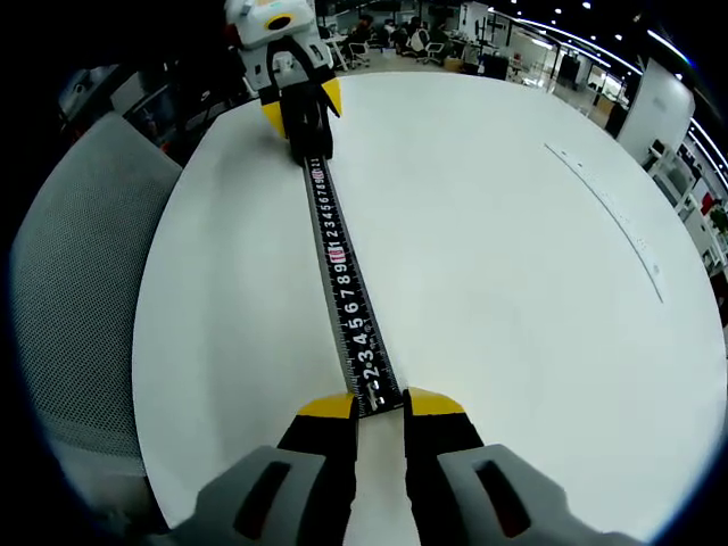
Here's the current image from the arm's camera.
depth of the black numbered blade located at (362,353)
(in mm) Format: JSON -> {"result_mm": 128}
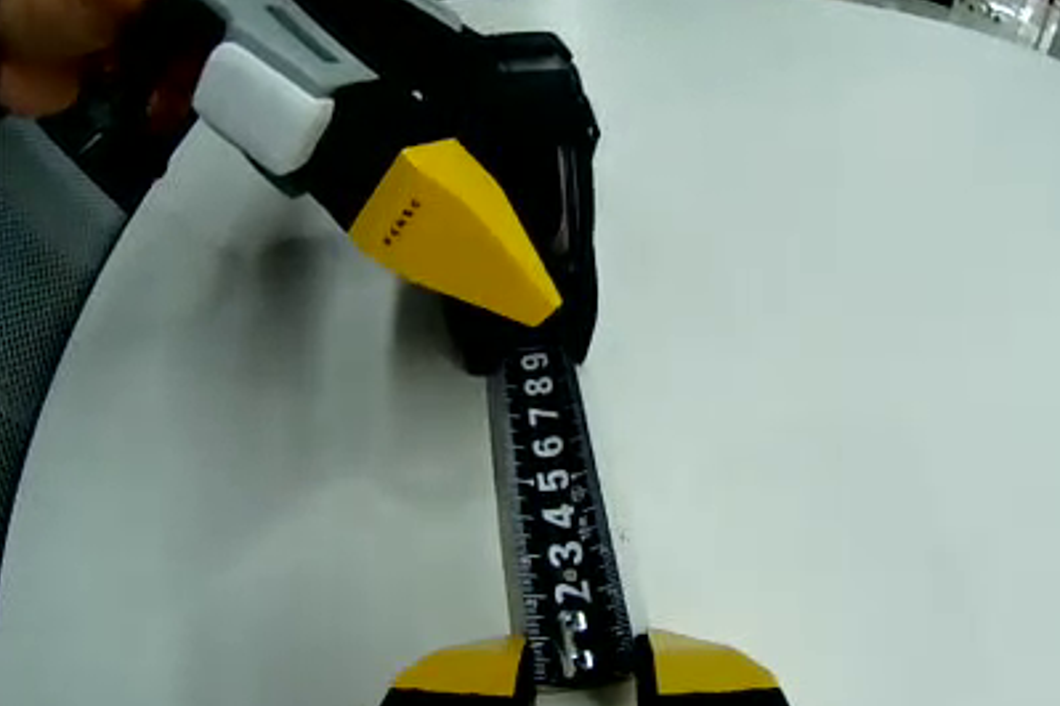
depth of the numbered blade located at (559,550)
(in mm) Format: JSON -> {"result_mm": 126}
